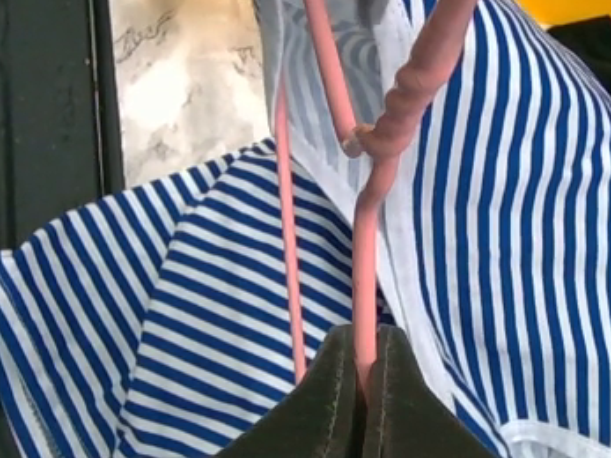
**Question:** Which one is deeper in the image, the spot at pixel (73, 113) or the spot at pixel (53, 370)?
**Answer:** The spot at pixel (73, 113) lies farther out.

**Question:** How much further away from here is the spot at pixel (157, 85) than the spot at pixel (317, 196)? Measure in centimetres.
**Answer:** 5.4 centimeters behind.

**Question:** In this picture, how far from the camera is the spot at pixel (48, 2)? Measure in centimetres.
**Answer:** The depth is 39.5 centimeters.

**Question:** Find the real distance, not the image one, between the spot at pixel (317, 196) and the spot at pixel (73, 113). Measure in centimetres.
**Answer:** Just about 14.1 centimeters.

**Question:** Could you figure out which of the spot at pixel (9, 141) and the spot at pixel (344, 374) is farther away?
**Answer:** The spot at pixel (9, 141) sits farther back.

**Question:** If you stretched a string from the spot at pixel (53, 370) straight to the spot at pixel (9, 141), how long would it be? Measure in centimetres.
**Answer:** It's about 12.3 centimeters.

